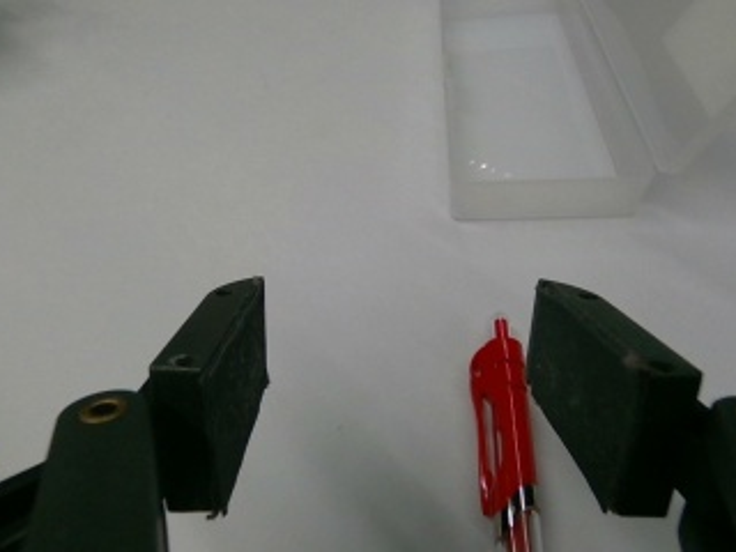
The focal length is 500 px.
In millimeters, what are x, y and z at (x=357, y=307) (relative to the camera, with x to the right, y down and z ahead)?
(-4, 11, 178)

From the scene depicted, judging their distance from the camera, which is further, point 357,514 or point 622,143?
point 622,143

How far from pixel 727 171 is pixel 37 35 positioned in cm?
45.0

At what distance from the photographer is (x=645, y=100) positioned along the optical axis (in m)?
0.222

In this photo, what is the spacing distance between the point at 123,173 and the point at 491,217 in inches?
7.05

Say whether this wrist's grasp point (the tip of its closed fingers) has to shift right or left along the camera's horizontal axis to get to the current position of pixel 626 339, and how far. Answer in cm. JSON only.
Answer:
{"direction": "right", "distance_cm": 3.4}

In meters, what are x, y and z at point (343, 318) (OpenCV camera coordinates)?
(-0.009, 0.015, 0.175)

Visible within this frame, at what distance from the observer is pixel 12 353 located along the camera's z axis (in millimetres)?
182

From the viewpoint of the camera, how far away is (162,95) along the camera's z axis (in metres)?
0.288

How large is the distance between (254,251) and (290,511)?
0.101 meters

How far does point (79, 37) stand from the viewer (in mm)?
355

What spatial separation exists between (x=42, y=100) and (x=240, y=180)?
0.175 m

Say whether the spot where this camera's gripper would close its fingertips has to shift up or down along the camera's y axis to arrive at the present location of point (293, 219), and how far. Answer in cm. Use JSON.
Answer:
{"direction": "up", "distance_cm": 3.0}

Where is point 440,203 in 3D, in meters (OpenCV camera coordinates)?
(0.029, -0.030, 0.206)

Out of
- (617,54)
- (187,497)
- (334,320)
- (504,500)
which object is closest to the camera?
(187,497)

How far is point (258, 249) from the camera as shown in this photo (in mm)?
201

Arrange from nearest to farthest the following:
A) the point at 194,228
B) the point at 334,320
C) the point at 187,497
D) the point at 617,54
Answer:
1. the point at 187,497
2. the point at 334,320
3. the point at 194,228
4. the point at 617,54

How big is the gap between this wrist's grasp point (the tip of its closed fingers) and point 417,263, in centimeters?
7.6

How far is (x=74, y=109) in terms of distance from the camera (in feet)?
0.953

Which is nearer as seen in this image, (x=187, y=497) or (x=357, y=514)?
(x=187, y=497)

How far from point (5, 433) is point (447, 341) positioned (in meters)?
0.150

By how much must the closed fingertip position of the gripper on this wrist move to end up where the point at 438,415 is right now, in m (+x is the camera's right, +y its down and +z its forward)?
(0.016, 0.035, 0.037)

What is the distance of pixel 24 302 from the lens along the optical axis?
7.78 inches

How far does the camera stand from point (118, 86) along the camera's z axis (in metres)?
0.301

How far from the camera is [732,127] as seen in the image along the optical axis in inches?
8.44

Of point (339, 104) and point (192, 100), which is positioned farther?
point (192, 100)

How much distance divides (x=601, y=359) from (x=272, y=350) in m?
0.116
